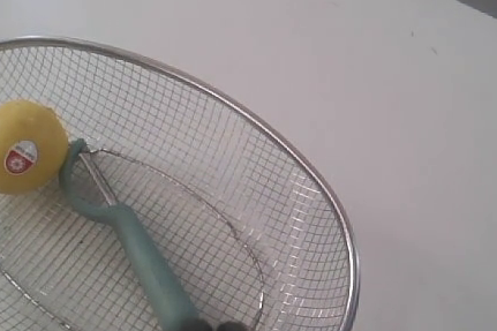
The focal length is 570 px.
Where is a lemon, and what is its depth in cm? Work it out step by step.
Position in the image: (20, 138)
Edge pixels: (19, 99), (19, 193)
Size in pixels = 193 - 99 = 94 px
True size ≈ 5.8 cm
Distance from the camera = focal length · true size / size in pixels = 570 · 5.8 / 94 = 35.2 cm
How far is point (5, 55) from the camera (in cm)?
38.3
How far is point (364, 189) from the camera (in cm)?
41.7
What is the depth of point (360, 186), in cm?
41.8
